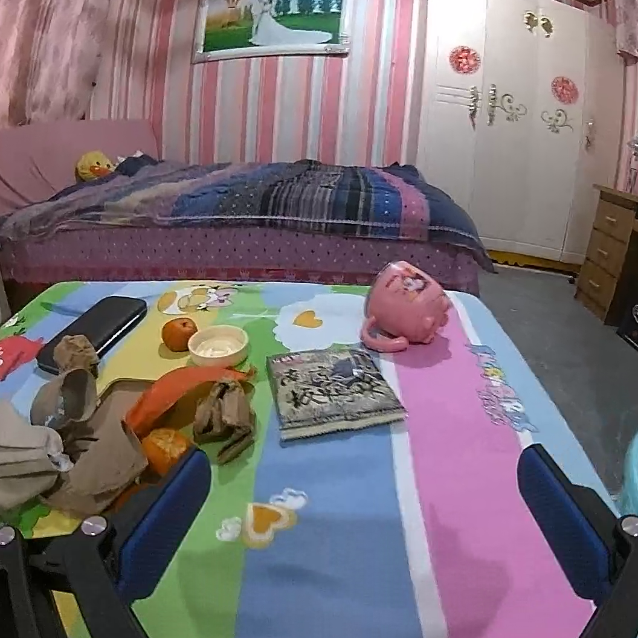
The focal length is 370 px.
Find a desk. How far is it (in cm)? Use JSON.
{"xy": [626, 243], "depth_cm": 155.7}
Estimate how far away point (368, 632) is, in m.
0.148
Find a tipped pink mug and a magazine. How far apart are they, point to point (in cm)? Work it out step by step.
Tipped pink mug: at (409, 307), depth ~ 37.6 cm
Magazine: at (333, 391), depth ~ 29.9 cm
Gap across the image ~ 10.3 cm
Depth gap = 37.6 - 29.9 = 7.7 cm
Straight-line distance = sqrt(gap across the image**2 + depth gap**2) = sqrt(10.3**2 + 7.7**2) = 12.9 cm
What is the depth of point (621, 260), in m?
1.610
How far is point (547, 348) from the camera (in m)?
1.472
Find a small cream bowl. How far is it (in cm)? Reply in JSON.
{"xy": [219, 345], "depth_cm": 35.8}
